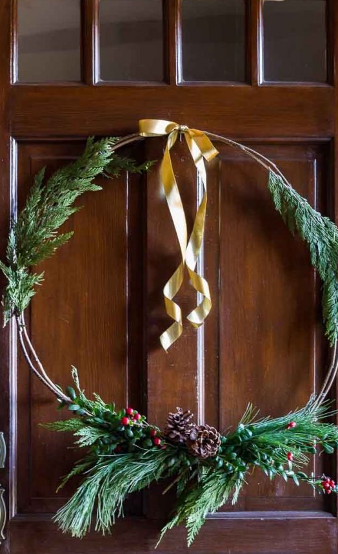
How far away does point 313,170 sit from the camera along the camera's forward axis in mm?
1154

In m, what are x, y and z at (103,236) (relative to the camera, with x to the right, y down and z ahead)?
(-0.12, -0.08, 1.15)

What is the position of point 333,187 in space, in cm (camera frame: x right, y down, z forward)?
(31, -17, 114)

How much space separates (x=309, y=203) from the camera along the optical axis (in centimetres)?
116

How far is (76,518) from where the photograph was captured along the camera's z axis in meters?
1.03

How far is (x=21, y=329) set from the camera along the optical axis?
1101mm

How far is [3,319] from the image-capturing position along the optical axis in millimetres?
1137

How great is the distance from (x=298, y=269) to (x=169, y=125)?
1.17 ft

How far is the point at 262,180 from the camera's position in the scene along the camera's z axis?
1145 mm

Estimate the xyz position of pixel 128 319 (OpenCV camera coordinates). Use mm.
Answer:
(-75, 78, 1148)

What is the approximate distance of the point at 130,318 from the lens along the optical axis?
115cm

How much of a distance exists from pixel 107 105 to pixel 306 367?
2.01ft

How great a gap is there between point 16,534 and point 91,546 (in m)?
0.14

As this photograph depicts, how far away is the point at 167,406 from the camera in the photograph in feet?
3.72

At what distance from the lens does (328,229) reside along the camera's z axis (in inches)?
43.3

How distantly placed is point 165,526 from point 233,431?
203 mm

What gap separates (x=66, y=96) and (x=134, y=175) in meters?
0.19

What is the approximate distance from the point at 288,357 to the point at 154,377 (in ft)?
0.83
